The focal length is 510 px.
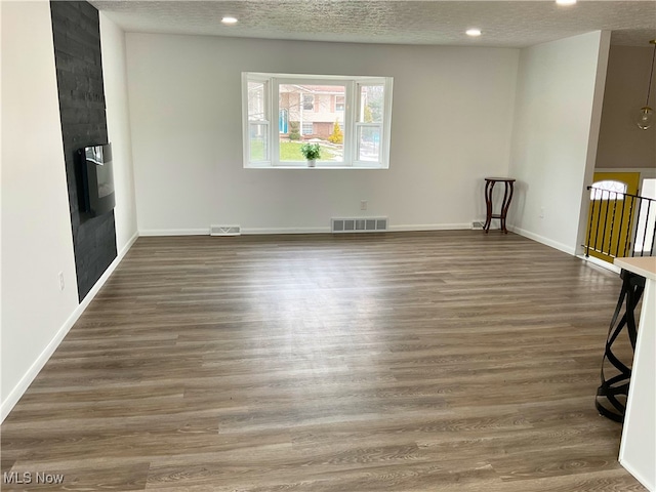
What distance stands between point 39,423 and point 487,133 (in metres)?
6.33

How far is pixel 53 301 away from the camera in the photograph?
3.26 meters

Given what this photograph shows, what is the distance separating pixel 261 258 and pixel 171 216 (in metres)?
1.72

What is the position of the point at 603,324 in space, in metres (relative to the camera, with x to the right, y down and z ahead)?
(2.07, 0.59, 3.82)

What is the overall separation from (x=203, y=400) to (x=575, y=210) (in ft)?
15.9

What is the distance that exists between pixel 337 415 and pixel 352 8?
3542 millimetres

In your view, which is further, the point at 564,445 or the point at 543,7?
the point at 543,7

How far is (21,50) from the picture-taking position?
285 centimetres

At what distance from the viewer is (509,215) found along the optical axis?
7.22m

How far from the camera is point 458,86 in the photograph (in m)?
6.83

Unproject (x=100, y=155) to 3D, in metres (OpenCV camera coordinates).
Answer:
(-1.90, -0.76, 4.24)

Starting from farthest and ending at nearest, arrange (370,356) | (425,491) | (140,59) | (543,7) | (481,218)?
(481,218) > (140,59) > (543,7) > (370,356) > (425,491)

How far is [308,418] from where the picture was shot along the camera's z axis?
8.32 ft

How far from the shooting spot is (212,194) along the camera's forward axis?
655 cm

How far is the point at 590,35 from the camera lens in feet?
17.9

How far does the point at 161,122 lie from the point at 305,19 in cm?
233

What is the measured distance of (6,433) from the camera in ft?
7.74

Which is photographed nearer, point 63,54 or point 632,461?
point 632,461

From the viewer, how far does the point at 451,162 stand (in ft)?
23.1

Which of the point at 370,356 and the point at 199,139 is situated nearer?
the point at 370,356

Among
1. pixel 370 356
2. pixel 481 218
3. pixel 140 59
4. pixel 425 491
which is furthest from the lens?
pixel 481 218

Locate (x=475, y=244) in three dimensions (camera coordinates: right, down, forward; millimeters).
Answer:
(1835, -19, 6336)

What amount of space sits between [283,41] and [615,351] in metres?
4.99
